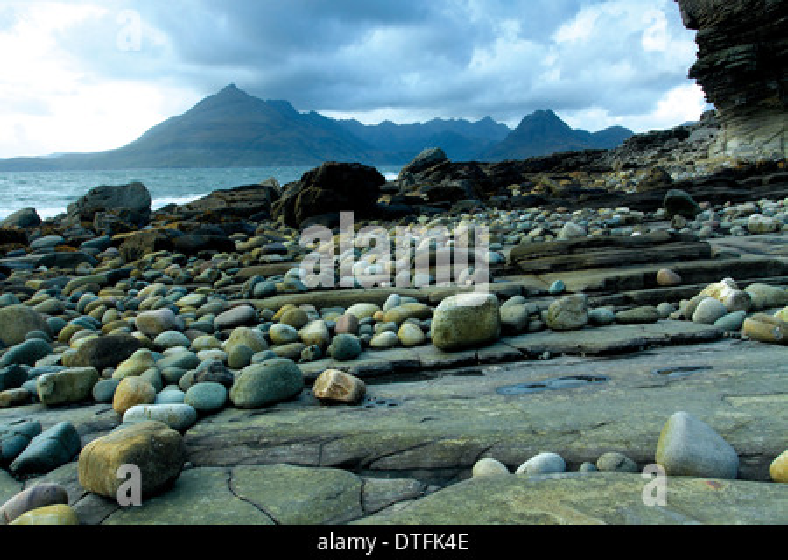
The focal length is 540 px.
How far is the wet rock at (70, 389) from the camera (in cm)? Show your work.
Edge pixels: (35, 389), (98, 379)
Real size ≈ 31.8 cm
Size in the image = √((98 − 35)² + (389 − 379)²) = 64 px
Depth = focal length × real size / size in the image = 540 × 31.8 / 64 = 268.3 cm
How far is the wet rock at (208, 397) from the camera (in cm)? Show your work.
Edge pixels: (184, 397), (228, 397)
Real size ≈ 20.0 cm
Size in the image = 228 − 184 = 44 px
Depth = focal length × real size / size in the image = 540 × 20.0 / 44 = 245.5 cm
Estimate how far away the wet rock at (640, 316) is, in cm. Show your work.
Edge pixels: (615, 316), (659, 314)
Real size ≈ 28.3 cm
Size in the image = √((659 − 615)² + (316 − 314)²) = 44 px
Depth = focal length × real size / size in the image = 540 × 28.3 / 44 = 347.3 cm
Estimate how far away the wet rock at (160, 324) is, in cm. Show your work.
Edge pixels: (136, 328), (177, 315)
Real size ≈ 31.4 cm
Size in the image = √((177 − 136)² + (328 − 315)²) = 43 px
Depth = focal length × real size / size in the image = 540 × 31.4 / 43 = 394.3 cm
